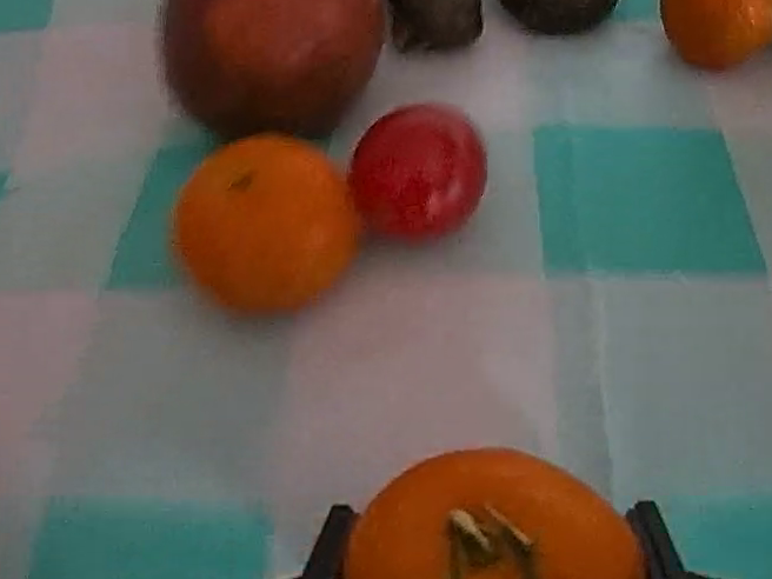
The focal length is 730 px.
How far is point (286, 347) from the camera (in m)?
0.157
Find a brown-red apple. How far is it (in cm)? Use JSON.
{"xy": [272, 27], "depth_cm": 15.8}
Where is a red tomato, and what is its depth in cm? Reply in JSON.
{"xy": [416, 171], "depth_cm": 15.8}
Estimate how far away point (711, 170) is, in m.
0.187
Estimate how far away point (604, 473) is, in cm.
14.0
